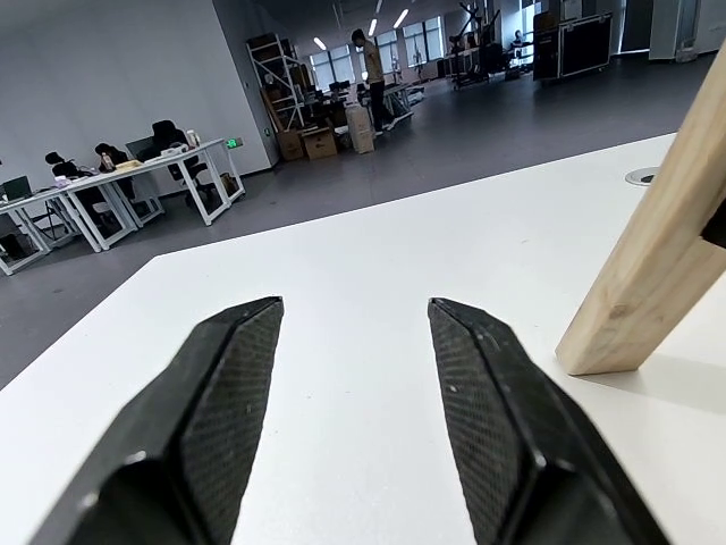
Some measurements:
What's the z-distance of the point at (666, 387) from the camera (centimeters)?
about 17.4 cm

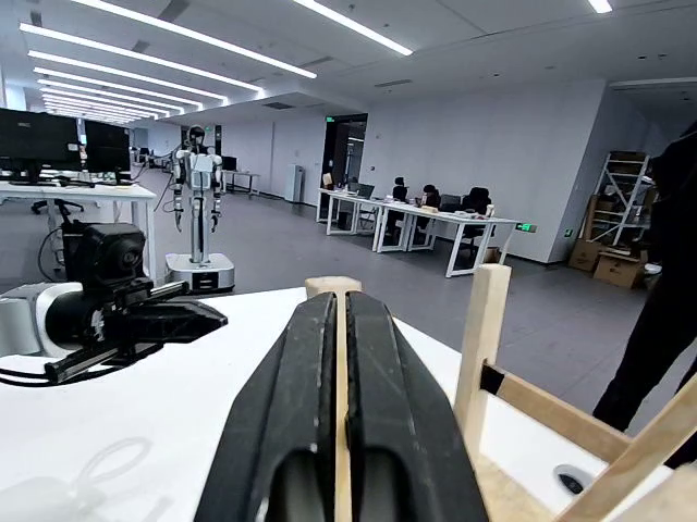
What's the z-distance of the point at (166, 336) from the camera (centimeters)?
about 25.8 cm

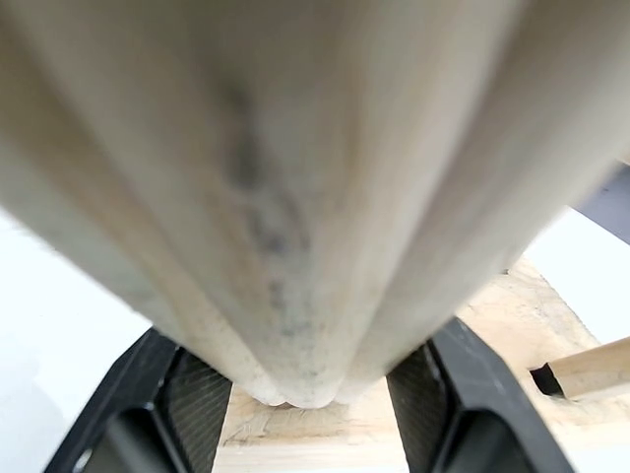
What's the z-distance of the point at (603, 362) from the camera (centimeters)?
about 12.7 cm

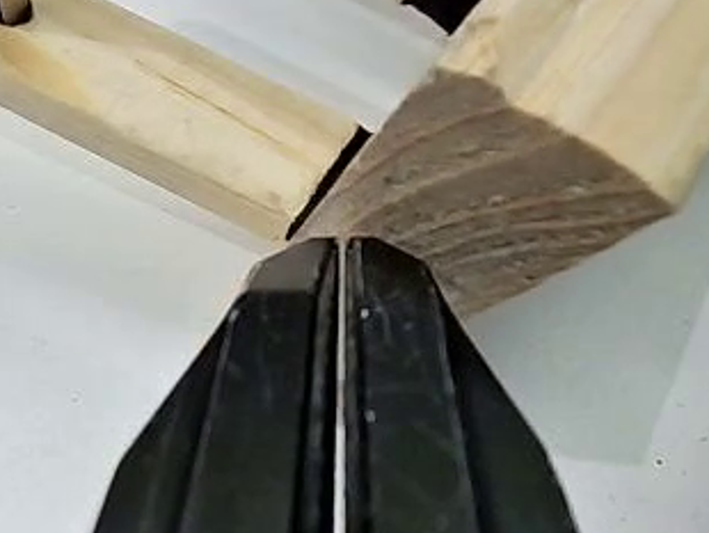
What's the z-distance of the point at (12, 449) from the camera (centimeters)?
about 17.5 cm

